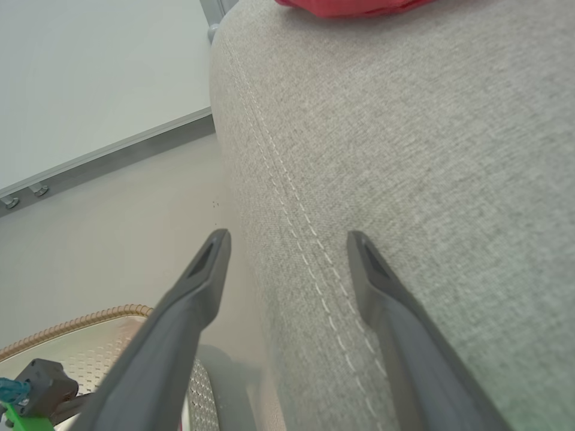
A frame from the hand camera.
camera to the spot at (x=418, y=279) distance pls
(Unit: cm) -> 8.7 centimeters
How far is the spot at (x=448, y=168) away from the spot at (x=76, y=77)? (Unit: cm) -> 73.2 centimeters
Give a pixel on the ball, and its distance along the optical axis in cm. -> Ball not visible
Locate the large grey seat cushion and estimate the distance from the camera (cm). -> (x=464, y=180), 9.2 centimeters
